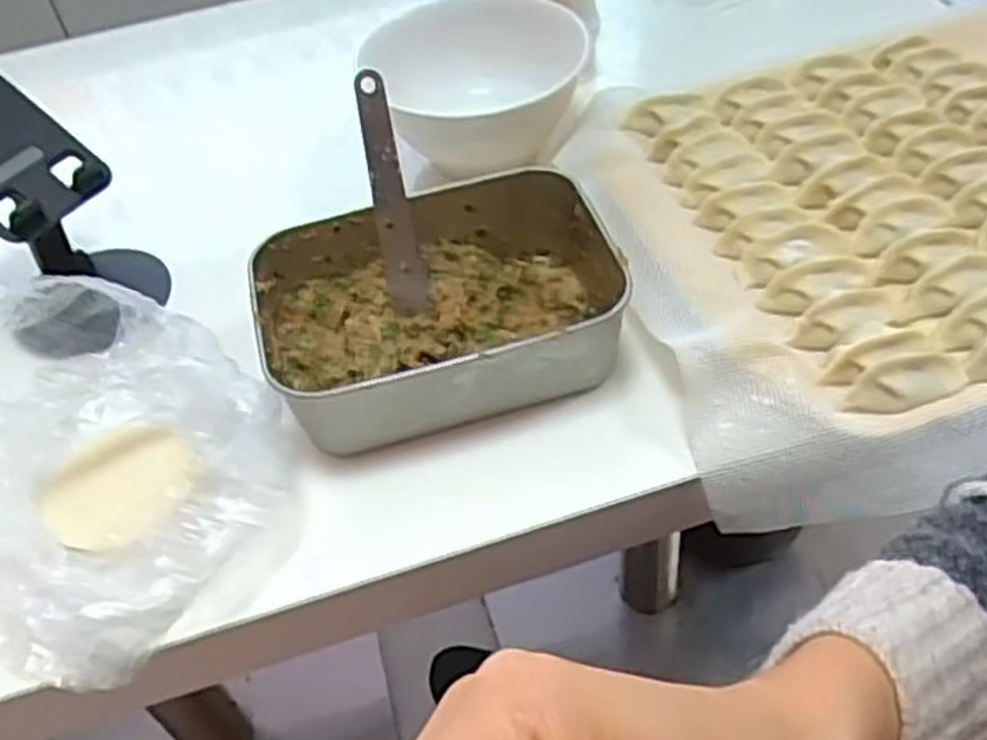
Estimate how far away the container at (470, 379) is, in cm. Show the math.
Edges: (260, 358), (622, 259)
Actual size ≈ 19.2 cm
Size in the image = sqrt((622 - 260)^2 + (358 - 259)^2) = 375 px
Focal length ≈ 910 px
Distance = focal length * actual size / size in the image = 910 * 19.2 / 375 = 46.6 cm
